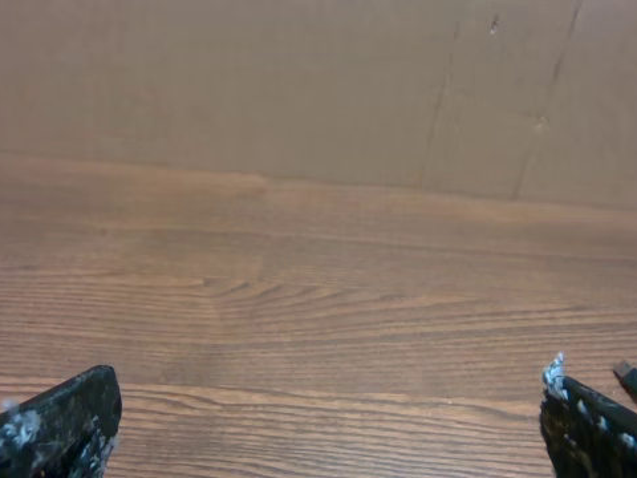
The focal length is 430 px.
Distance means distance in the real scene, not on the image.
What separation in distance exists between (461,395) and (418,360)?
4.1cm

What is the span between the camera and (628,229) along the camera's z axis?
0.572 m

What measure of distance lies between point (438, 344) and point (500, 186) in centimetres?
36.4

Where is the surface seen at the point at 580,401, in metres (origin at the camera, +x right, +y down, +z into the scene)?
(0.051, 0.031, 0.080)

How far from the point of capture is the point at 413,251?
1.558ft

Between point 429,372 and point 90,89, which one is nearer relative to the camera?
point 429,372

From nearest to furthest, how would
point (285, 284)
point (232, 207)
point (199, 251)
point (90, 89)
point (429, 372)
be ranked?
1. point (429, 372)
2. point (285, 284)
3. point (199, 251)
4. point (232, 207)
5. point (90, 89)

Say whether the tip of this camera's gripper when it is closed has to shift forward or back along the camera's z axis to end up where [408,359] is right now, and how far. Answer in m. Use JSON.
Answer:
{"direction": "forward", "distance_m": 0.239}

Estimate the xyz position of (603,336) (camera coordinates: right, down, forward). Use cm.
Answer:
(25.7, 8.8, 37.4)

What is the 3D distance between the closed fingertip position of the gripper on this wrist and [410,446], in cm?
20.6

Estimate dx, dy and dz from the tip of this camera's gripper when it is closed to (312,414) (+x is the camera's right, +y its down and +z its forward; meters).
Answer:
(-0.007, 0.082, 0.189)

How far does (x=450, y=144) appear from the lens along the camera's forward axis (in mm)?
596

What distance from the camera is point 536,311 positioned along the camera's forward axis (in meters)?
0.399

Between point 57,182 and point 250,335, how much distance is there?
1.210ft

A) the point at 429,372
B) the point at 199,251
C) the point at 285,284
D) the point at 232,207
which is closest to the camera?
the point at 429,372

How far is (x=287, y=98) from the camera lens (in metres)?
0.570

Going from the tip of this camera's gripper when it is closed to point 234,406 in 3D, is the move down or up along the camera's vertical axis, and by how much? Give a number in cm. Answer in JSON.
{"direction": "down", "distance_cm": 7.7}

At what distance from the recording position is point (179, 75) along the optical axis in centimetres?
55.7

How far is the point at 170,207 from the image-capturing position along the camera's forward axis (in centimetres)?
51.4

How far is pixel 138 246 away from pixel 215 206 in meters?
0.114

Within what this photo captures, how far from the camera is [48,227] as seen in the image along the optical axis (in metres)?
0.454

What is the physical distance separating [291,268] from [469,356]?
0.183 meters

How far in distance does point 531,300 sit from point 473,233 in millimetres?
132

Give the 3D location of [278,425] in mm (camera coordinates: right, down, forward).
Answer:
(-26, 119, 275)

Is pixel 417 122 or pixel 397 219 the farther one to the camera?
pixel 417 122

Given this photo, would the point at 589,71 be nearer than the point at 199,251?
No

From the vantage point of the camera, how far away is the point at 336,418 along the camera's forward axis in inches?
11.14
